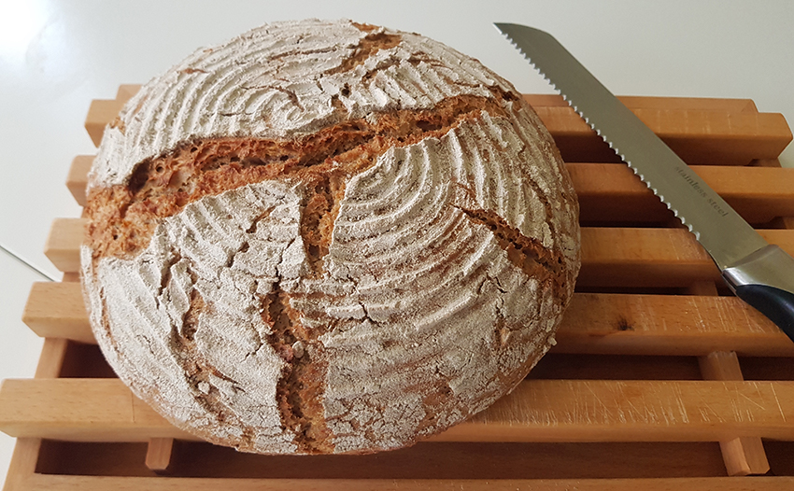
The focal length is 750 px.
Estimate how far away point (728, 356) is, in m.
0.412
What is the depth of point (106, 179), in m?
0.360
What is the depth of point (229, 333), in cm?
32.4
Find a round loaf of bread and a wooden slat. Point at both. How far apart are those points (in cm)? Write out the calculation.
Round loaf of bread: at (328, 241), depth ≈ 32.6 cm
Wooden slat: at (584, 145), depth ≈ 47.0 cm
Offset across the image ≈ 15.9 cm
Depth offset = 47.0 - 32.6 = 14.4 cm
Straight-line distance = √(offset across the image² + depth offset²) = √(15.9² + 14.4²) = 21.5 cm
